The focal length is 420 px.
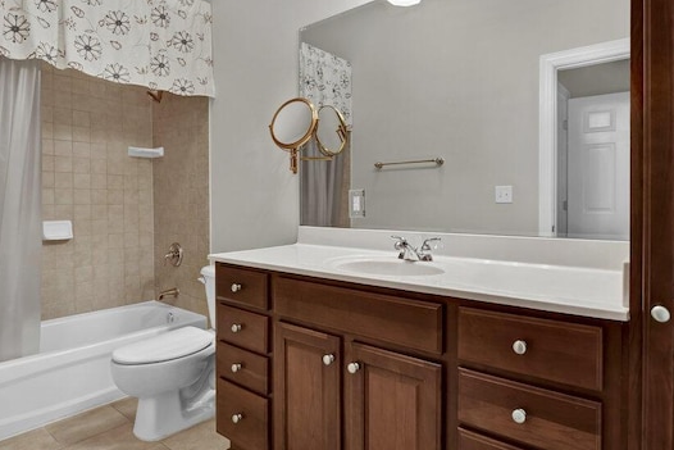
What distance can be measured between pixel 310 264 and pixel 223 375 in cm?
66

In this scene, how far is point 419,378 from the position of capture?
3.65 ft

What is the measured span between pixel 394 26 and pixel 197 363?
5.89ft

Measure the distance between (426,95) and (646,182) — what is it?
3.43 ft

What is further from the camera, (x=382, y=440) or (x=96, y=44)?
(x=96, y=44)

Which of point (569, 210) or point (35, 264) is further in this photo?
point (35, 264)

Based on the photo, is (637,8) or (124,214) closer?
(637,8)

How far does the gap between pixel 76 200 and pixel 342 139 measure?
78.3 inches

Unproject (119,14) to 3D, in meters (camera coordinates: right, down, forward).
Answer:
(-1.10, -1.08, 2.17)

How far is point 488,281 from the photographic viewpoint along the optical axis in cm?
112

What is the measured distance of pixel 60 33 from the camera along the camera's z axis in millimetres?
1998

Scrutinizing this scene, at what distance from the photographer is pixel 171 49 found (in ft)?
7.82

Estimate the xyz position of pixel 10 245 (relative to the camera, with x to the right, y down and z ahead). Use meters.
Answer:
(-1.58, 0.10, 2.14)

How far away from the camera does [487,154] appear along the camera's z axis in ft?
4.99

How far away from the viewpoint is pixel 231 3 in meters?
2.43

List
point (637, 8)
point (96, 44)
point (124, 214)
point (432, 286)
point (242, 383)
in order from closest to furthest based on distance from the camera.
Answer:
1. point (637, 8)
2. point (432, 286)
3. point (242, 383)
4. point (96, 44)
5. point (124, 214)

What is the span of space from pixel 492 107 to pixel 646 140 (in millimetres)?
780

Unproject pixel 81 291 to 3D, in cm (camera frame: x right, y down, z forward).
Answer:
(-171, 44, 294)

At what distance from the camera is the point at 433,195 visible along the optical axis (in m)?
1.68

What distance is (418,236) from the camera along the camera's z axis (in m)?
1.71

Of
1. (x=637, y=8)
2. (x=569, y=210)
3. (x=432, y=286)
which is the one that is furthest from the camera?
(x=569, y=210)

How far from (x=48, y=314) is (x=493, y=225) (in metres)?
2.78

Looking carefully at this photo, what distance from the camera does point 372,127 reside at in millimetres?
1881
